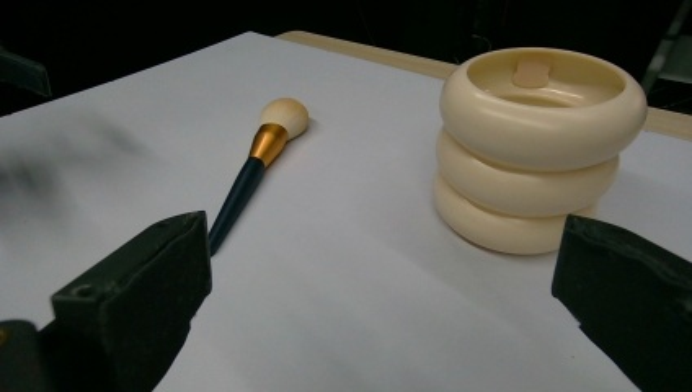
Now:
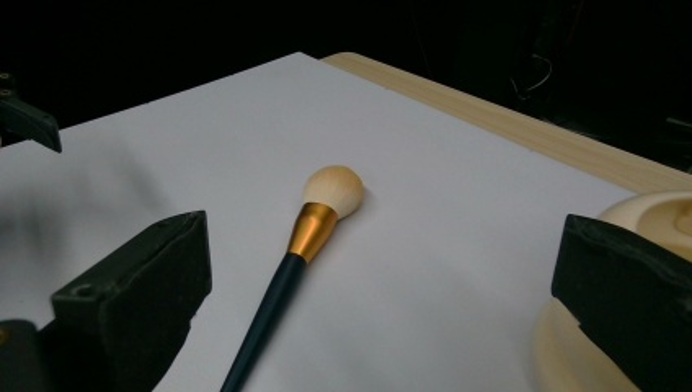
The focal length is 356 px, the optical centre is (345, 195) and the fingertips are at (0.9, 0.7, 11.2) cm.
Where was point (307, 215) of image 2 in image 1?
[264, 131]
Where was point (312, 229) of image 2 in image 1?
[268, 140]
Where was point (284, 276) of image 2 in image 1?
[247, 172]
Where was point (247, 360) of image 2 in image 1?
[222, 226]
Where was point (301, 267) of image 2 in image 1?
[259, 169]
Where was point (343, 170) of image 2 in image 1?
[291, 100]
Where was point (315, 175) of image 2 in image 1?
[269, 105]
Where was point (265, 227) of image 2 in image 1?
[230, 151]
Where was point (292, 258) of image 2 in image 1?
[253, 161]
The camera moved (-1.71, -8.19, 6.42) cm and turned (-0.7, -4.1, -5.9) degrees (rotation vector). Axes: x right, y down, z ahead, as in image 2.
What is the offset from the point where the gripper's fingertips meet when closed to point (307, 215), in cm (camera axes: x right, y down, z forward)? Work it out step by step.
In image 1: (264, 131)
Lens distortion: small
Corrected for the turn = (264, 131) rotated by (0.7, 4.1, 5.9) degrees = (297, 121)
Disparity in y = 121 − 215 = -94 px
Pixels from centre = 121 − 195 = -74 px
Depth = (focal length × move down − pixels from centre × move ahead) / disparity = (356 × (-8.19) − (-74) × 6.42) / (-94) = (-2915.64 − (-475.08)) / (-94) = -2440.56 / (-94) = 26.0 cm
Right of the camera = (x − centre x) × depth / focal length = (307 − 345) × 26.0 / 356 = -2.8 cm
Down from the camera = (y − centre y) × depth / focal length = (215 − 195) × 26.0 / 356 = 1.5 cm
From the fingertips = (right, down, depth) − fingertips = (-2.8, 1.5, 26.0) − (0.9, 0.7, 11.2) = (-3.7, 0.8, 14.8) cm
Is that point where the fingertips would close? no
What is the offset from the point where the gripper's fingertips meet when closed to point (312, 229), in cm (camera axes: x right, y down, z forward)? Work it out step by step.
In image 1: (268, 140)
Lens distortion: small
Corrected for the turn = (268, 140) rotated by (0.7, 4.1, 5.9) degrees = (300, 130)
Disparity in y = 130 − 229 = -99 px
Pixels from centre = 130 − 195 = -65 px
Depth = (focal length × move down − pixels from centre × move ahead) / disparity = (356 × (-8.19) − (-65) × 6.42) / (-99) = (-2915.64 − (-417.3)) / (-99) = -2498.34 / (-99) = 25.2 cm
Right of the camera = (x − centre x) × depth / focal length = (312 − 345) × 25.2 / 356 = -2.3 cm
Down from the camera = (y − centre y) × depth / focal length = (229 − 195) × 25.2 / 356 = 2.4 cm
From the fingertips = (right, down, depth) − fingertips = (-2.3, 2.4, 25.2) − (0.9, 0.7, 11.2) = (-3.2, 1.7, 14.0) cm
Is that point where the fingertips would close? no
